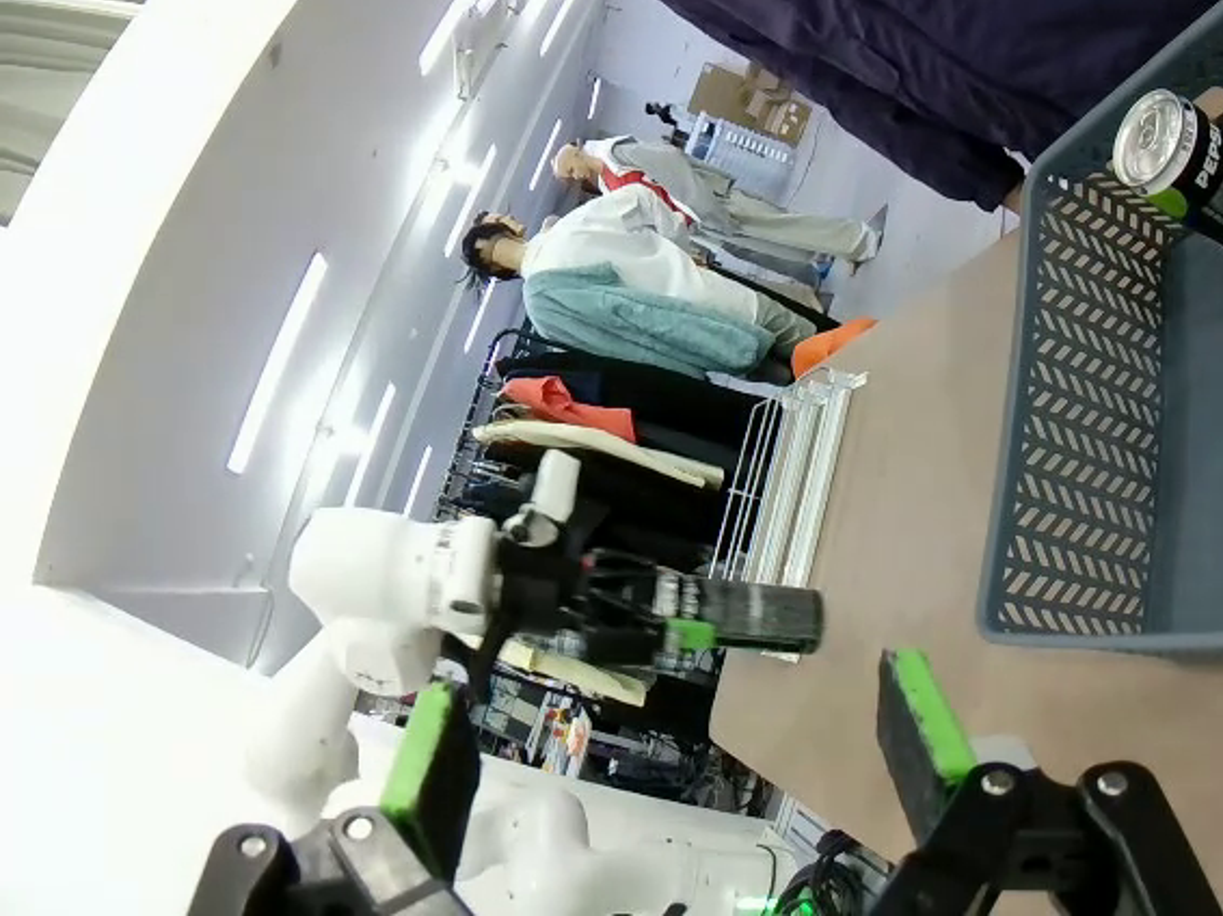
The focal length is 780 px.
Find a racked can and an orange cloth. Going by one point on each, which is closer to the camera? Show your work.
Racked can: pixel (1174, 154), depth ≈ 31.4 cm
Orange cloth: pixel (545, 396), depth ≈ 198.6 cm
Compare the depths: 31.4 < 198.6
Closer to the camera: racked can
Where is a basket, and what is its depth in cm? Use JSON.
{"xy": [1189, 504], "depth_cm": 40.1}
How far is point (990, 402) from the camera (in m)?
0.679
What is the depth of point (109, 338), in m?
1.906
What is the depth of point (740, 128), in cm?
522.4
